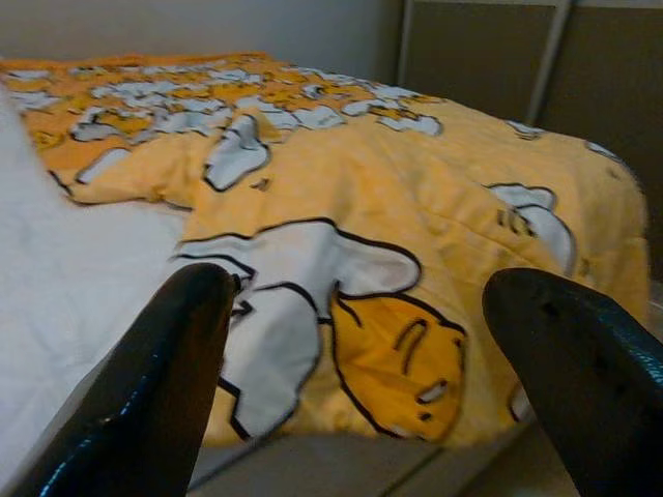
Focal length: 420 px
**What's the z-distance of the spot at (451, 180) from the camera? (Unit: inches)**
The spot at (451, 180) sits about 18.4in away.

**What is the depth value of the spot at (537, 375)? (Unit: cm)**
It's about 8.4cm away.

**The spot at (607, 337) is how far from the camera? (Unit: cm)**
6.7cm or so.

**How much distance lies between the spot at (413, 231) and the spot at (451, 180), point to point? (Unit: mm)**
Straight line: 99mm.

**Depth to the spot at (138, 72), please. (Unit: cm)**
112.3cm or so.

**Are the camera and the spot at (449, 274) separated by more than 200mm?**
Yes.

